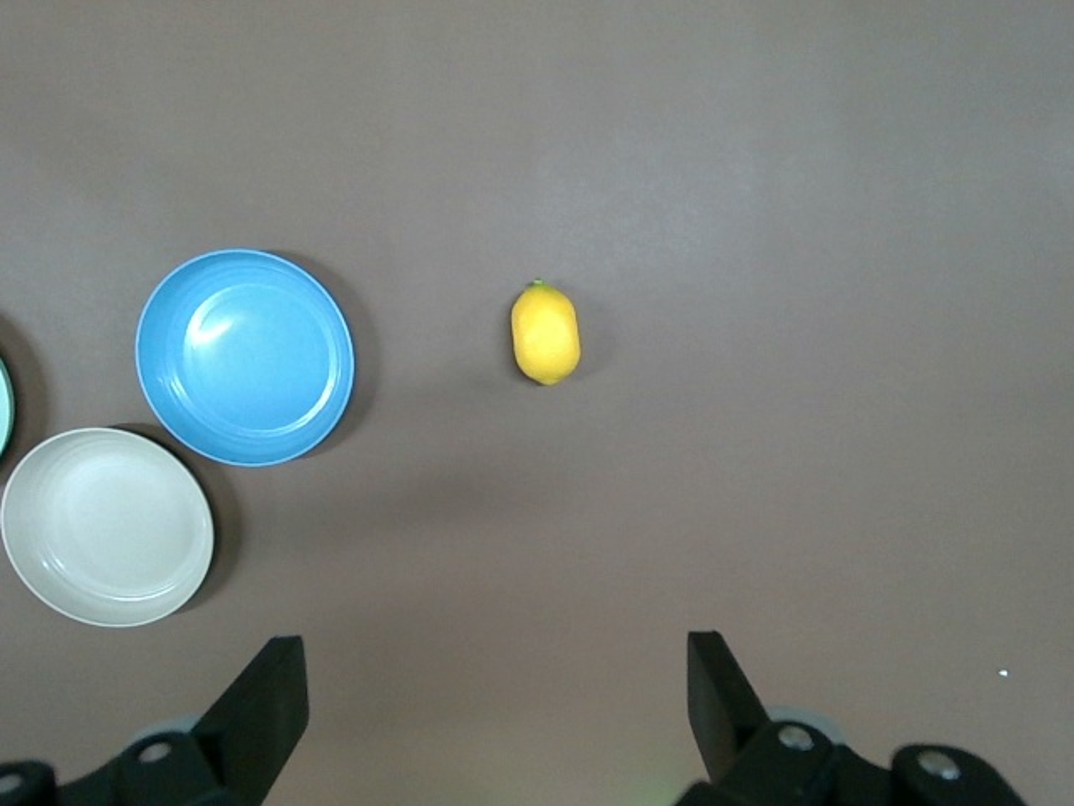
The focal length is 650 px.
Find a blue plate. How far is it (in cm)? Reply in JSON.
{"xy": [244, 351], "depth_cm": 60.5}
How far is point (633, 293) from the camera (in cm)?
60.7
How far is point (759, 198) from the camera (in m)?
0.593
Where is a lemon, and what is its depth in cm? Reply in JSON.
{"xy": [542, 311], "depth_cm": 55.5}
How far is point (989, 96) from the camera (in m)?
0.579
